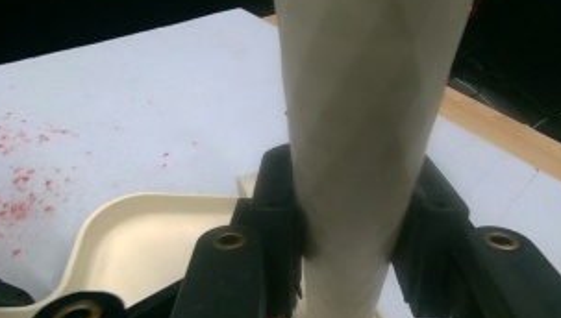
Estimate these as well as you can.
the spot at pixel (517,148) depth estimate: 38 cm
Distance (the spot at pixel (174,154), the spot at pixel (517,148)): 32 cm
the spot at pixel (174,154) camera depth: 30 cm
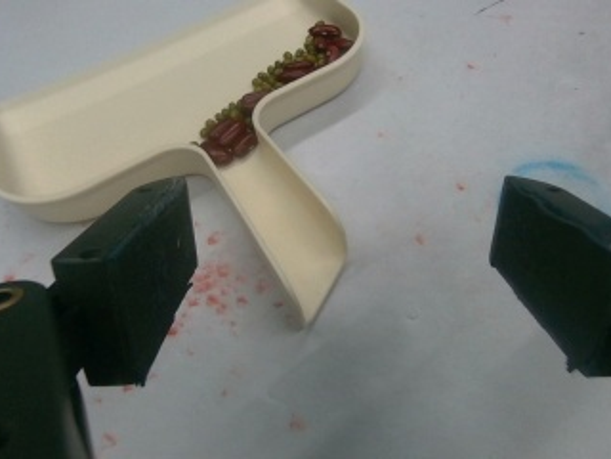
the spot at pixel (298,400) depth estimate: 13 cm
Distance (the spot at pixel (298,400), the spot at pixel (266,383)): 1 cm
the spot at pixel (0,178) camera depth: 18 cm
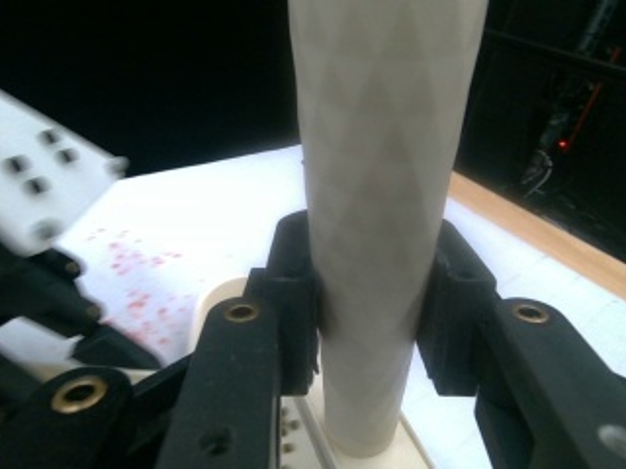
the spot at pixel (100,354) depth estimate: 19 cm
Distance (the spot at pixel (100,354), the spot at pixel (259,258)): 14 cm
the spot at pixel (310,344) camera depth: 8 cm
